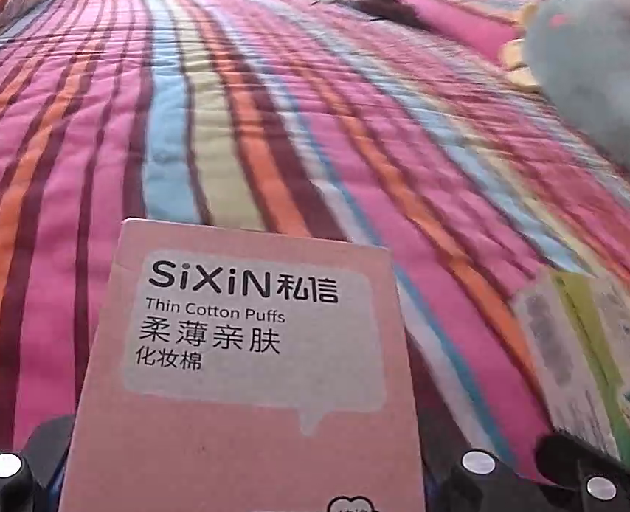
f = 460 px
If you stretched a string from the striped bedspread at (20, 232) straight to the pink cotton-puff box at (241, 409), how long would it be in metres? 0.218
If you stretched a string from pixel (239, 398) straight to pixel (333, 347), how long would it be in metres? 0.020
If you stretched a string from pixel (350, 480) straight to pixel (197, 212), how long would it be in metres? 0.221
